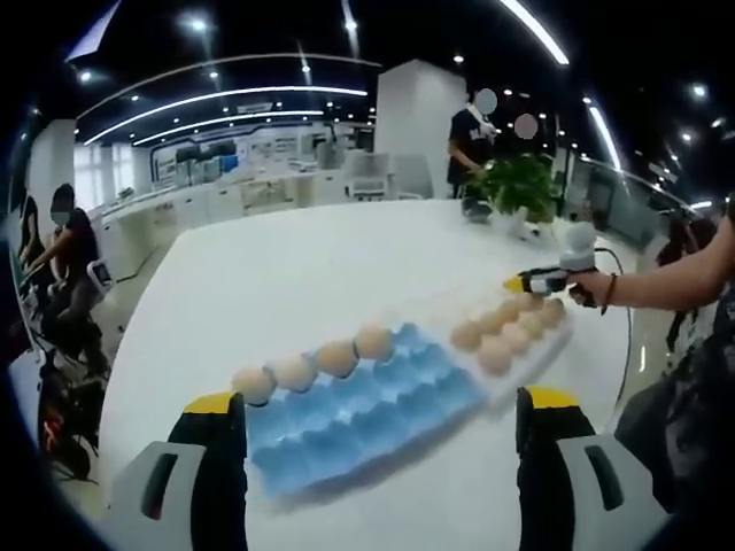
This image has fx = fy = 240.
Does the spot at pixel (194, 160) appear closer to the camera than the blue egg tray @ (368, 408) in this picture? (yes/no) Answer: no
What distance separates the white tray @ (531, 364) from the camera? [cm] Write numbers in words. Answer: twenty-six centimetres
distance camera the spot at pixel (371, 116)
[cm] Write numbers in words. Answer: four hundred ninety-two centimetres
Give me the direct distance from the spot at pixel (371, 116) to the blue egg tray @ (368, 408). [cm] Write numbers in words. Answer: six hundred twenty centimetres
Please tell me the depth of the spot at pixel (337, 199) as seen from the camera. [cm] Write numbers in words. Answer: two hundred seventy-one centimetres
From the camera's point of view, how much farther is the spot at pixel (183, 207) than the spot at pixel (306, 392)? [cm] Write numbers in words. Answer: one hundred sixty-one centimetres
